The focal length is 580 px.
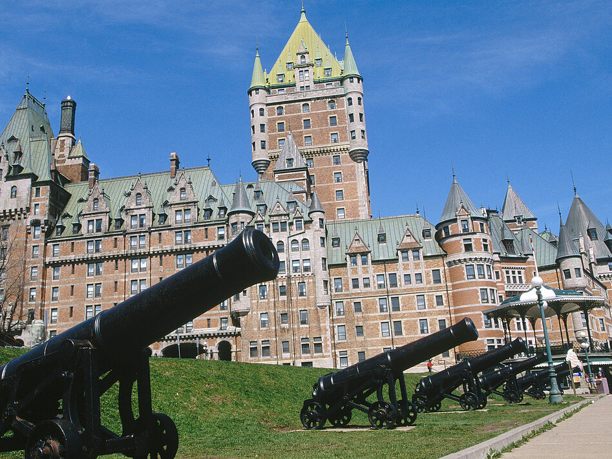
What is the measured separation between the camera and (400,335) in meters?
58.6

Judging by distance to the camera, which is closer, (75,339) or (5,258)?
(75,339)

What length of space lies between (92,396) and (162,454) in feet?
4.98

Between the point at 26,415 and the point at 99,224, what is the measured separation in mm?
57123

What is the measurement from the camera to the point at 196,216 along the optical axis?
2381 inches

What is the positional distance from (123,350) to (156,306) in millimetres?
873

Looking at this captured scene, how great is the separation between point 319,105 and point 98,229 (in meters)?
34.3

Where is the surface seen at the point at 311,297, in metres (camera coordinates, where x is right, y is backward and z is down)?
(0.57, -56.98, 6.67)

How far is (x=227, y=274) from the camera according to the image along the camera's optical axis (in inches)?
286

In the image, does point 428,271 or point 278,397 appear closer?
point 278,397

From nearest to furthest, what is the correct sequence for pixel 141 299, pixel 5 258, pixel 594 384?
pixel 141 299 → pixel 594 384 → pixel 5 258

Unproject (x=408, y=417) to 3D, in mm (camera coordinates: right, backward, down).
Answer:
(3155, -17874, 5804)

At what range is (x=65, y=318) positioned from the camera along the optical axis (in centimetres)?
5878

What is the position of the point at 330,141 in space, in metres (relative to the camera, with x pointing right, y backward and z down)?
(3.28, -77.37, -11.83)

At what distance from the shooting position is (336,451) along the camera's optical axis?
11901 mm

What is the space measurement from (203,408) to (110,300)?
40169 millimetres

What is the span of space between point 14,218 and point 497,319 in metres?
51.7

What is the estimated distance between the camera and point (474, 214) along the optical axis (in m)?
60.8

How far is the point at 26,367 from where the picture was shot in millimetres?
8047

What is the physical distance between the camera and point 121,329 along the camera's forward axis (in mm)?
7875

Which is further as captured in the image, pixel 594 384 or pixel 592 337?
pixel 592 337

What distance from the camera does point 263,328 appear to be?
56259 millimetres

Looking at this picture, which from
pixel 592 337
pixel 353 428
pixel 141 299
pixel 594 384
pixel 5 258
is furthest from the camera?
pixel 592 337
